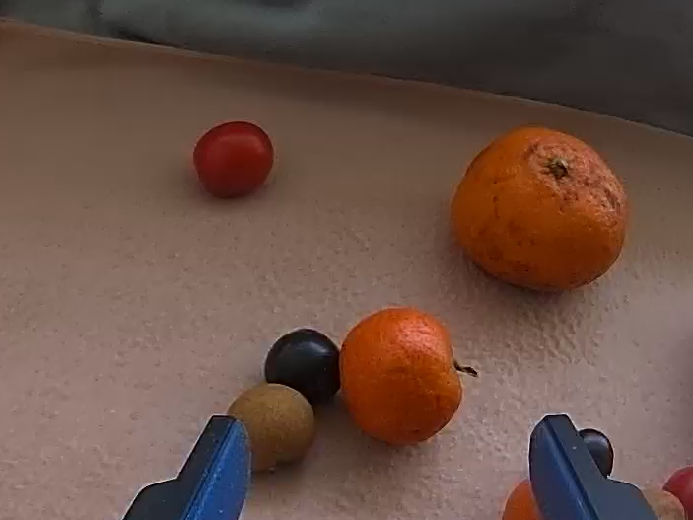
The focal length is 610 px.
Question: Which side edge of the image is the cherry tomato @ [235, 156] not close to, right or left? Answer in JSON.
Answer: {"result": "right"}

Question: Dragging the cherry tomato @ [235, 156] to the right in the image: away from the centre or toward the centre? Answer in JSON.
Answer: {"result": "toward the centre"}

